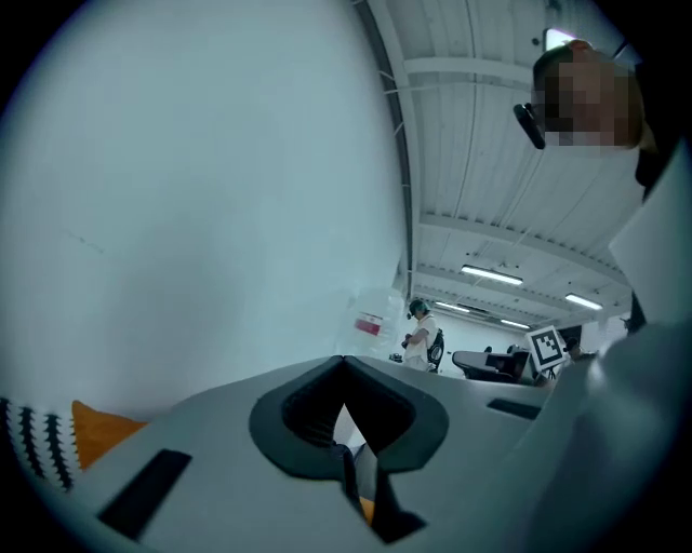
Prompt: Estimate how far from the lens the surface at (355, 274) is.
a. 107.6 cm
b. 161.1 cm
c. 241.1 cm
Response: a

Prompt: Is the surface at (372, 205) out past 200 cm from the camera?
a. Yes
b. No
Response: b

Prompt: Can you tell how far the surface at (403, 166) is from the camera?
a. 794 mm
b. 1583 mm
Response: b

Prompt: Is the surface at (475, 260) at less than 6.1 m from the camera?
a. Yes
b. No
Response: a

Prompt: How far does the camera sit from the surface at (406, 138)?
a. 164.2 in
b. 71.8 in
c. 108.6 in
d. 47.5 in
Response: d

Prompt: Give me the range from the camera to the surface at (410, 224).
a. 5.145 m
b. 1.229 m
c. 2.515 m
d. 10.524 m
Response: c

